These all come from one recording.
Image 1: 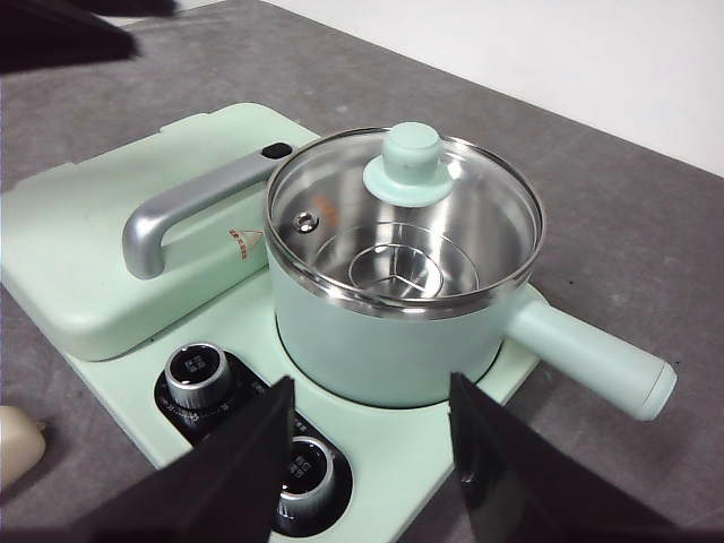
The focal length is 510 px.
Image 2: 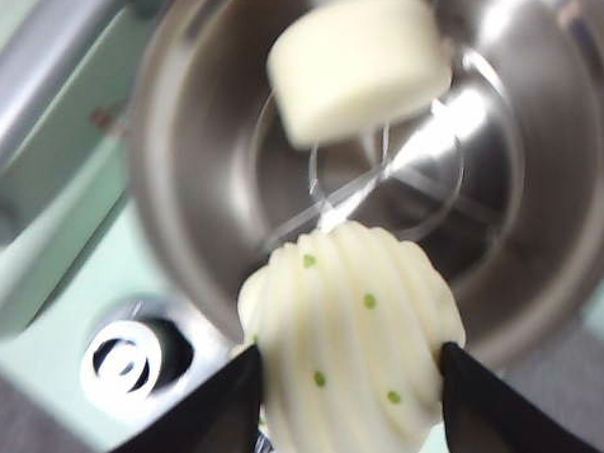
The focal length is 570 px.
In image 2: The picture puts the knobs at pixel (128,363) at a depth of 24 cm.
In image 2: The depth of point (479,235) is 21 cm.
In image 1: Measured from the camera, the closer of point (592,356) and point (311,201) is point (592,356).
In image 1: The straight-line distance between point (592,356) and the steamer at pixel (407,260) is 12 cm.
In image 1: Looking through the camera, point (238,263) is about 35 cm away.
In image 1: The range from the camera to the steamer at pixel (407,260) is 31 cm.
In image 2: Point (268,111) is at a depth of 22 cm.
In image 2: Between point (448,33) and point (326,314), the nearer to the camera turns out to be point (326,314).
